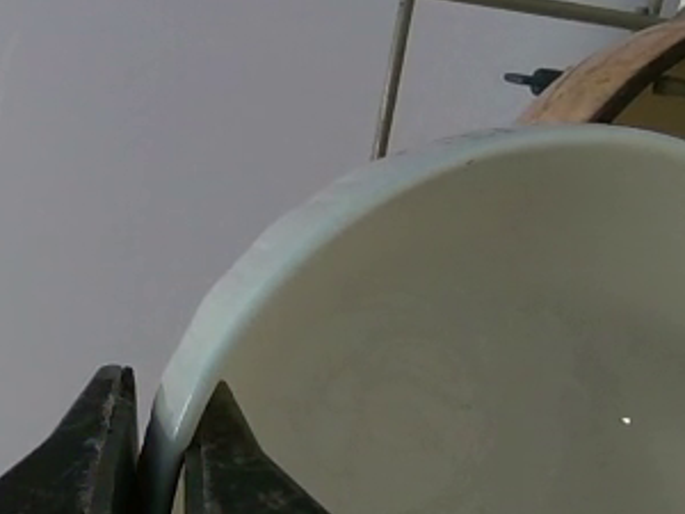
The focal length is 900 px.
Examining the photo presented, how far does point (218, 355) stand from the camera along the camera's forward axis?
0.120m

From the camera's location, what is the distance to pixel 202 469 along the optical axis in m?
0.095

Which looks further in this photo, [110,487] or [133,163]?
[133,163]

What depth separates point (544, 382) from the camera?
0.604 feet

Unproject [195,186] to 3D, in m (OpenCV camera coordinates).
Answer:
(-0.073, -0.035, 0.435)

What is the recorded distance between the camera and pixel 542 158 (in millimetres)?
139

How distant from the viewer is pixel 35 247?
0.432 metres

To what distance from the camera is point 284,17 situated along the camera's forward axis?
412 mm

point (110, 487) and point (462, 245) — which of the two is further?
point (462, 245)

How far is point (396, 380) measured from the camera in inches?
6.85

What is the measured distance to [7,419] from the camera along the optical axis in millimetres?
467

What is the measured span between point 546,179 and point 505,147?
1.3 centimetres

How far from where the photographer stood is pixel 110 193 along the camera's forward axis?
0.428 m

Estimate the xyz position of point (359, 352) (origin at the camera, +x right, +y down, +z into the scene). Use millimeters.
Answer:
(3, 18, 167)

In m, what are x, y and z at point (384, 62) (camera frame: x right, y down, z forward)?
(0.019, -0.091, 0.429)

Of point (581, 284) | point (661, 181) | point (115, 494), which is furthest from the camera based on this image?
point (581, 284)

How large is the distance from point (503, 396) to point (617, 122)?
7.3 cm

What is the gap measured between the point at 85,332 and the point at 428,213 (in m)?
0.343

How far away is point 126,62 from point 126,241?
0.291ft

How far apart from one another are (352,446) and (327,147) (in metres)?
0.282

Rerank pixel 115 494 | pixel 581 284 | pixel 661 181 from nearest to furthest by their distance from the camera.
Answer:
pixel 115 494 → pixel 661 181 → pixel 581 284

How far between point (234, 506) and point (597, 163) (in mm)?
84
